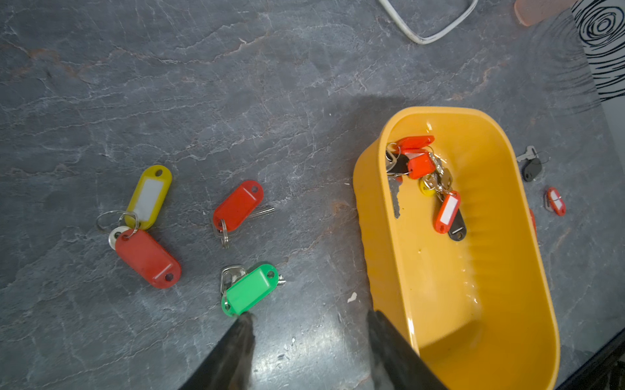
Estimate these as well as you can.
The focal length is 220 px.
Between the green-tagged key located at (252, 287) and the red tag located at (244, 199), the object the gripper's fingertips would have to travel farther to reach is the red tag.
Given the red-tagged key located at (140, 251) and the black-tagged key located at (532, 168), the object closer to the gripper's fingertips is the red-tagged key.
